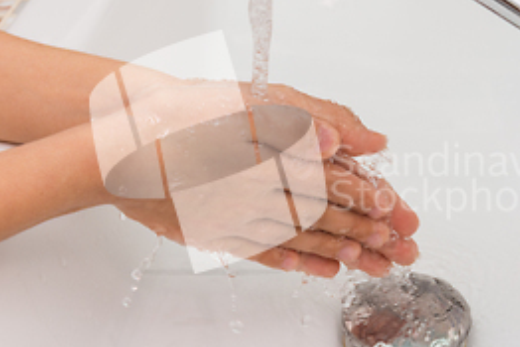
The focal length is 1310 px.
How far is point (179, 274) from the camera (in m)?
0.772
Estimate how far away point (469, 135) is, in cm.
86.3
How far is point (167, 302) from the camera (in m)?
0.758
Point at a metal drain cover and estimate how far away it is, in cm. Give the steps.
Location: (405, 326)
Edge pixels: (342, 326), (471, 326)
Size in pixels = 471 - 342 = 129 px
Real size ≈ 7.1 cm
Distance = focal length · real size / size in pixels = 1310 · 7.1 / 129 = 72.1 cm
